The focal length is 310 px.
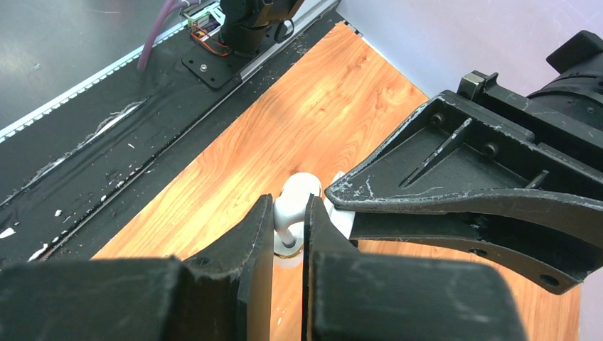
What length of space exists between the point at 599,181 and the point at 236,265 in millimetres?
139

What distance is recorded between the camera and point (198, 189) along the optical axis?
390mm

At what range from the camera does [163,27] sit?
1.500 feet

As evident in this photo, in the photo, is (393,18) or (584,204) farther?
(393,18)

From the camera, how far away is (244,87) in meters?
0.478

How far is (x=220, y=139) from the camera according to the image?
426mm

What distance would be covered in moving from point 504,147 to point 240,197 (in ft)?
1.054

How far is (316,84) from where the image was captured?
0.533 metres

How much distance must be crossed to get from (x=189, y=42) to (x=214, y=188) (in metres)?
0.234

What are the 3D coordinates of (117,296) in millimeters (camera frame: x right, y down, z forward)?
(-19, 13, 32)

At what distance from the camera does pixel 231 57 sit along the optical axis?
0.476 metres

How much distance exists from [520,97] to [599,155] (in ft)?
0.130

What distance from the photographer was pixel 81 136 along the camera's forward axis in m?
0.356

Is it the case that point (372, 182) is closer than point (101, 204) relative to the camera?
Yes

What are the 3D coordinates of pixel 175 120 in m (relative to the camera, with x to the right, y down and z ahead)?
(-0.167, -0.066, 0.412)

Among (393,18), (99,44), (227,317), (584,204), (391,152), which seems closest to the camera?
(227,317)

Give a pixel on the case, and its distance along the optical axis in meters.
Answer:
(288, 261), 0.172 meters

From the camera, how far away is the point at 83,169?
348mm
